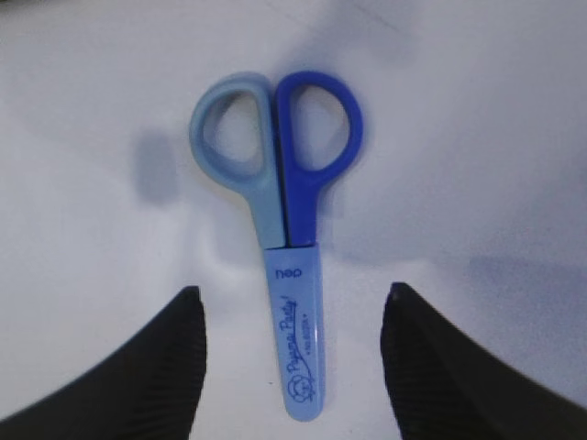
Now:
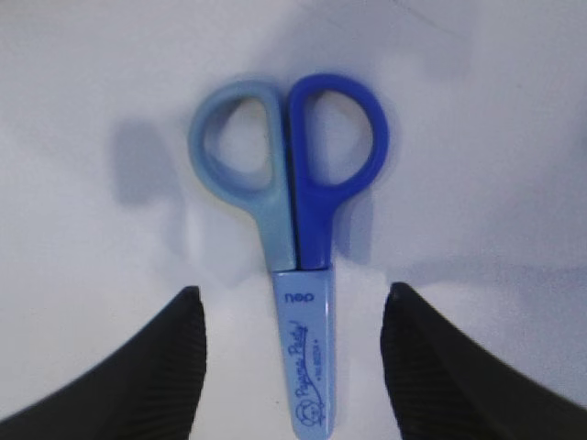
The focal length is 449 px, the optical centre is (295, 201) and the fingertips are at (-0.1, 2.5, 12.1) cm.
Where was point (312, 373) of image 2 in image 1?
[302, 347]
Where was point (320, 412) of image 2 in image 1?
[310, 387]
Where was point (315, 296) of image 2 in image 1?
[302, 272]
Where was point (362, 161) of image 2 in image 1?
[341, 148]
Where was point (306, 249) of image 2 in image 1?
[294, 228]
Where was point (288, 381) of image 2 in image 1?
[280, 356]
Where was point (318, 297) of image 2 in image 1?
[306, 272]
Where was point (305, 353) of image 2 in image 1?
[295, 327]
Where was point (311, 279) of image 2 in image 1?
[298, 256]
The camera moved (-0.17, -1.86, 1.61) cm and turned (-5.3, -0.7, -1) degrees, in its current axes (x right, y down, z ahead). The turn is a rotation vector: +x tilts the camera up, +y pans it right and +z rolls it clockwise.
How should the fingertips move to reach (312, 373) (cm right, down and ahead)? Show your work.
In image 1: (302, 347)
Lens distortion: small
Corrected for the turn = (302, 347) rotated by (5.3, 0.7, 1) degrees = (305, 302)
Shift in y = 302 − 373 = -71 px
Pixels from centre = 302 − 201 = 101 px
Depth = (focal length × move down − pixels from centre × move ahead) / shift = (449 × (-1.86) − 101 × 1.61) / (-71) = (-835.14 − 162.61) / (-71) = -997.75 / (-71) = 14.1 cm
Right of the camera = (x − centre x) × depth / focal length = (312 − 295) × 14.1 / 449 = 0.5 cm
Down from the camera = (y − centre y) × depth / focal length = (373 − 201) × 14.1 / 449 = 5.4 cm
From the fingertips = (right, down, depth) − fingertips = (0.5, 5.4, 14.1) − (-0.1, 2.5, 12.1) = (0.6, 2.9, 2.0) cm
Between the fingers? no
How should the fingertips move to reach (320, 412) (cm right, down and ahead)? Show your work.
In image 1: (310, 387)
Lens distortion: small
Corrected for the turn = (310, 387) rotated by (5.3, 0.7, 1) degrees = (312, 340)
Shift in y = 340 − 412 = -72 px
Pixels from centre = 340 − 201 = 139 px
Depth = (focal length × move down − pixels from centre × move ahead) / shift = (449 × (-1.86) − 139 × 1.61) / (-72) = (-835.14 − 223.79) / (-72) = -1058.93 / (-72) = 14.7 cm
Right of the camera = (x − centre x) × depth / focal length = (320 − 295) × 14.7 / 449 = 0.8 cm
Down from the camera = (y − centre y) × depth / focal length = (412 − 201) × 14.7 / 449 = 6.9 cm
From the fingertips = (right, down, depth) − fingertips = (0.8, 6.9, 14.7) − (-0.1, 2.5, 12.1) = (0.9, 4.4, 2.6) cm
Between the fingers? no
